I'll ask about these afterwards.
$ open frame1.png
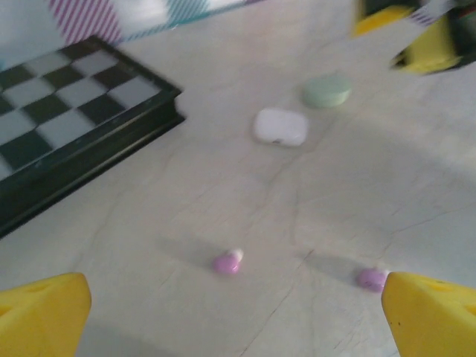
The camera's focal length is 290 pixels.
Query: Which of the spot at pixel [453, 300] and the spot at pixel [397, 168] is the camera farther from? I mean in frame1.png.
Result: spot at pixel [397, 168]
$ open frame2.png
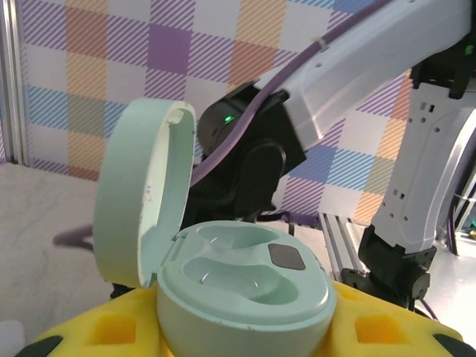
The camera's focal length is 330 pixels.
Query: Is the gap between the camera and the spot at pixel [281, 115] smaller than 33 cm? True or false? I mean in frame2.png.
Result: True
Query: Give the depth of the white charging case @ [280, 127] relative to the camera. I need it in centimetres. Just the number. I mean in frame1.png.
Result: 32.0
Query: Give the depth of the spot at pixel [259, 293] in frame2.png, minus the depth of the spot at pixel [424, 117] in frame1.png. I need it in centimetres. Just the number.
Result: -29.9
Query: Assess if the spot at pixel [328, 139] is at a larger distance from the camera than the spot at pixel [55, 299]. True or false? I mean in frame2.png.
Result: True
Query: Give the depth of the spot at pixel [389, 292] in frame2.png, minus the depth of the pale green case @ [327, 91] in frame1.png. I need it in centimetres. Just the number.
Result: 7.4
